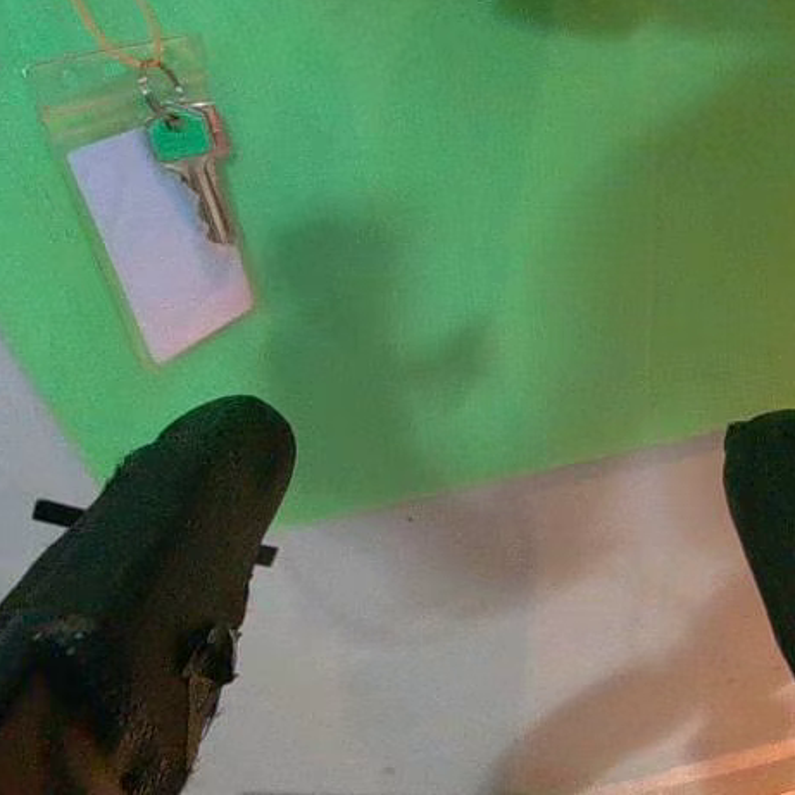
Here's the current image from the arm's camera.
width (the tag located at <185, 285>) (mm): 34
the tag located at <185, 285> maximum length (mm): 76
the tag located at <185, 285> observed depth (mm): 252
